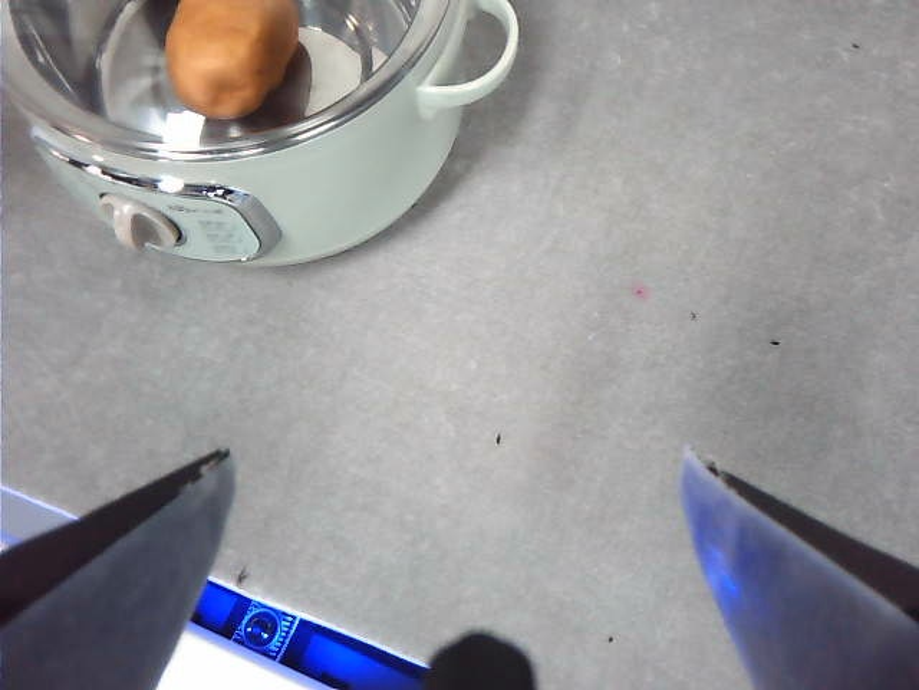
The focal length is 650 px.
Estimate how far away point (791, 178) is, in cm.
44.9
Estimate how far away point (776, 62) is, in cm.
47.6
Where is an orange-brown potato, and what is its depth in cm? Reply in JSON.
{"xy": [230, 53], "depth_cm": 34.2}
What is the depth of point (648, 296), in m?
0.422
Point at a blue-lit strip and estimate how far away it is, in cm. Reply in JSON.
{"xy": [272, 633], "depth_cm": 5.3}
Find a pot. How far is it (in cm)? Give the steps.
Pixel: (330, 173)
Opposite edges: (30, 132), (457, 132)
Apparent size = 457 - 30 = 427 px
Physical size ≈ 21.8 cm
Depth = focal length × physical size / apparent size = 650 × 21.8 / 427 = 33.2 cm
